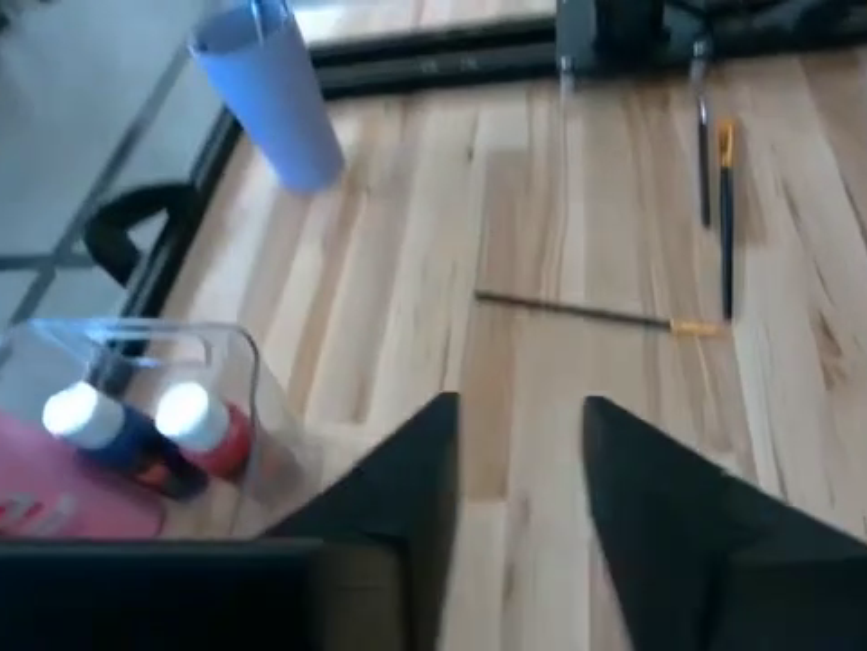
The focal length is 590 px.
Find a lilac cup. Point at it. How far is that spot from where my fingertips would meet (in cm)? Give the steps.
Where the fingertips would meet: at (526, 432), depth ≈ 11.0 cm
Lilac cup: at (268, 91), depth ≈ 41.8 cm
Ahead = object depth − fingertip depth = 41.8 − 11.0 = 30.8 cm
Right of the fingertips ≈ -15.6 cm
Down from the fingertips ≈ -19.1 cm
Distance = √(ahead² + right² + down²) = √(30.8² + (-15.6)² + (-19.1)²) = 39.5 cm
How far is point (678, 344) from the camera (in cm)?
35.6
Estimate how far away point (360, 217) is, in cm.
46.8
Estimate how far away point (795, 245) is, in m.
0.38
